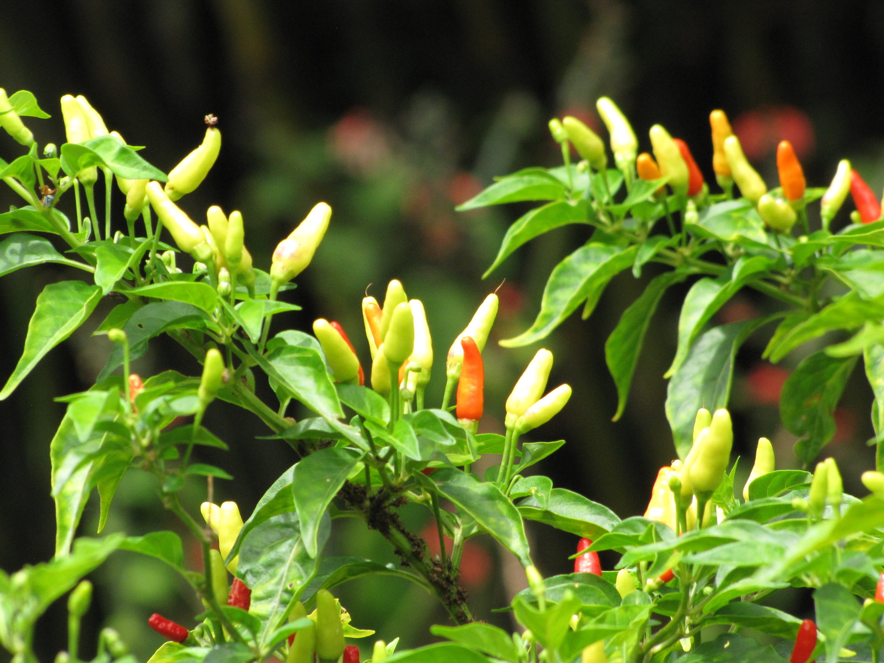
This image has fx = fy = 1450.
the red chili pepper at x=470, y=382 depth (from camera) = 42.6 centimetres
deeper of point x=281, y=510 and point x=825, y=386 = point x=825, y=386
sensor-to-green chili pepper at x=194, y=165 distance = 41.8 centimetres
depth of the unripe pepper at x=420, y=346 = 42.1 centimetres
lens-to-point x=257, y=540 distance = 38.7 centimetres
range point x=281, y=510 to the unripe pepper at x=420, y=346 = 6.3 centimetres
